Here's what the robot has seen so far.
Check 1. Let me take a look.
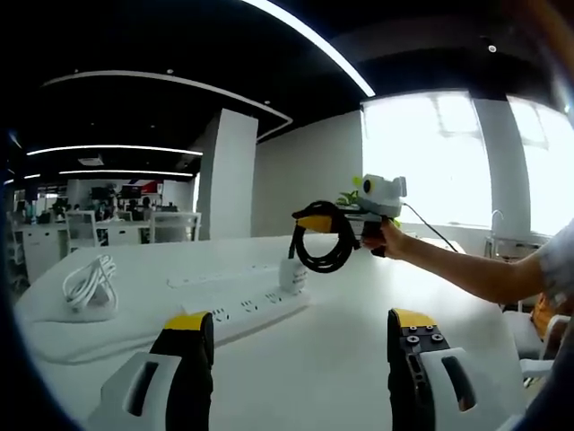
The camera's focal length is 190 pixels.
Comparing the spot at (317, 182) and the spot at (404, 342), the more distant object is the spot at (317, 182).
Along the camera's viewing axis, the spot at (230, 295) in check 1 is 26.1 centimetres out.
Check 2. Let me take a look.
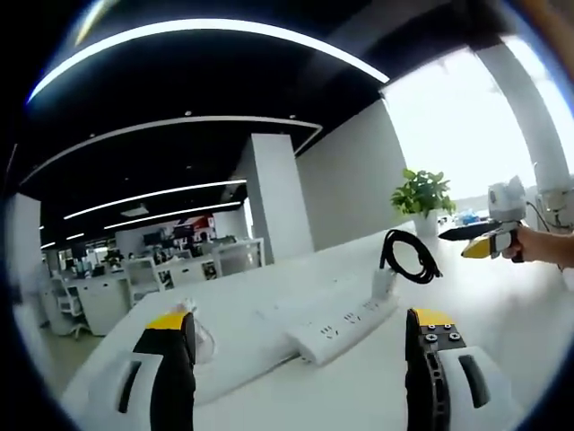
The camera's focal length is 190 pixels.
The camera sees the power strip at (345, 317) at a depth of 25.6 centimetres.
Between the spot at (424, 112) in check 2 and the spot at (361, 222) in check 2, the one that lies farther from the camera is the spot at (361, 222) in check 2.
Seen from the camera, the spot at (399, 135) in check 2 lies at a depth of 198.6 centimetres.
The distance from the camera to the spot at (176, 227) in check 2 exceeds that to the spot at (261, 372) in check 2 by 412.9 centimetres.
